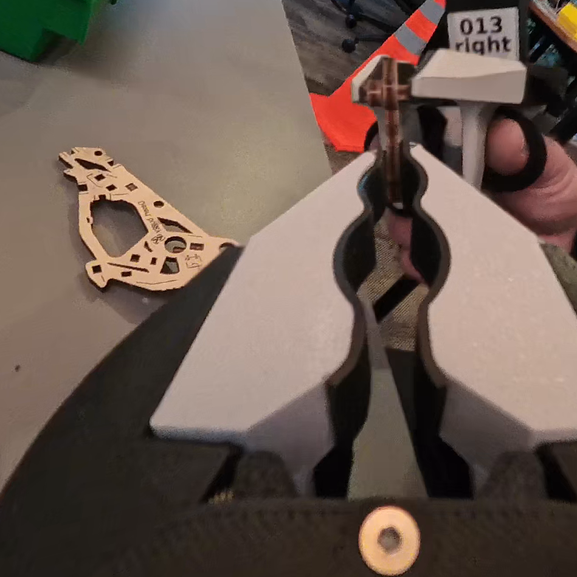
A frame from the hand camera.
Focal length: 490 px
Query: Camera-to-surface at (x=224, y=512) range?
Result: About 59 mm.
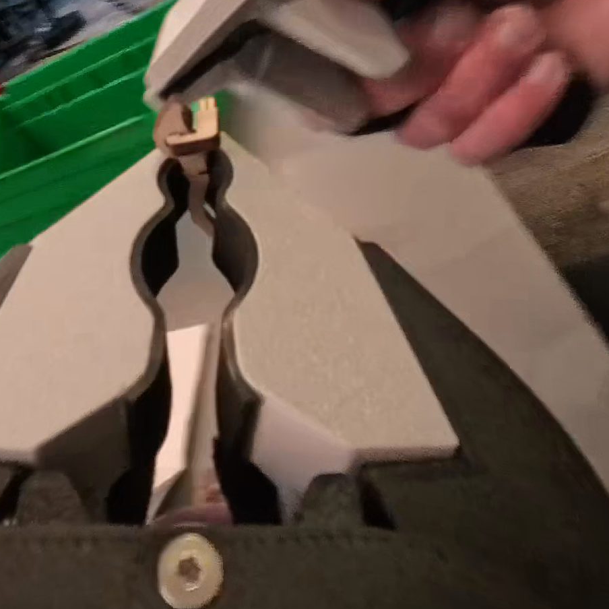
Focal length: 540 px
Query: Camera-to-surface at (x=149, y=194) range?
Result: About 101 mm.
